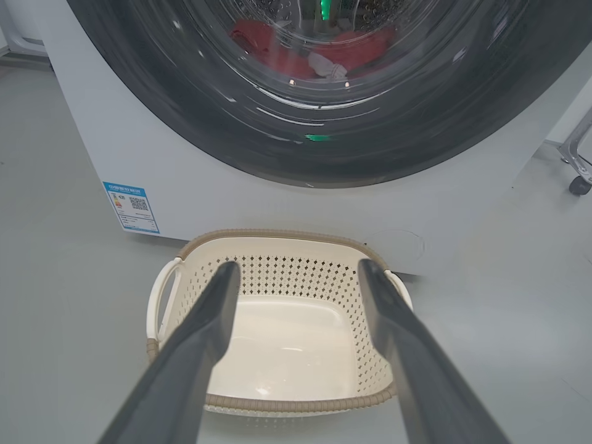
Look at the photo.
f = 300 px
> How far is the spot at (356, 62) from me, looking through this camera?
about 31.9cm
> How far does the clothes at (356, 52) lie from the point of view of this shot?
about 31.6cm
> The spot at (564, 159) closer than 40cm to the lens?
nope
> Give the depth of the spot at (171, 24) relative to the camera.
about 26.4cm
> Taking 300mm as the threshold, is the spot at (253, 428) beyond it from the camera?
yep
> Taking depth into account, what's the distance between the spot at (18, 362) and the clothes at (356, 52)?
about 53.3cm
